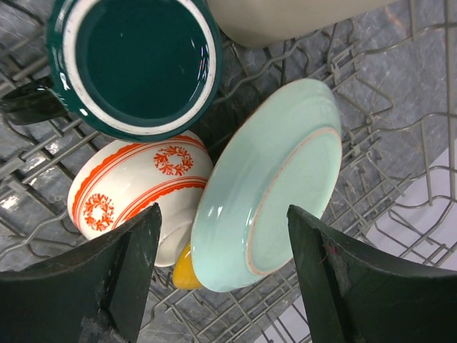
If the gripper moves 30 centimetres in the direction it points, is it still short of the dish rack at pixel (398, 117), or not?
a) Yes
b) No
b) No
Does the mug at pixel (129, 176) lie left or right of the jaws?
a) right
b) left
b) left
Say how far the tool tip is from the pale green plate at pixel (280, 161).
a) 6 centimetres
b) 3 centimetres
a) 6 centimetres
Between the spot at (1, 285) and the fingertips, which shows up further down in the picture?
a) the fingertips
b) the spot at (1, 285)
b) the spot at (1, 285)
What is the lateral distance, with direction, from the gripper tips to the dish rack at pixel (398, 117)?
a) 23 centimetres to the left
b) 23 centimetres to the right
b) 23 centimetres to the right
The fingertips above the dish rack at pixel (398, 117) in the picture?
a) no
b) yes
a) no
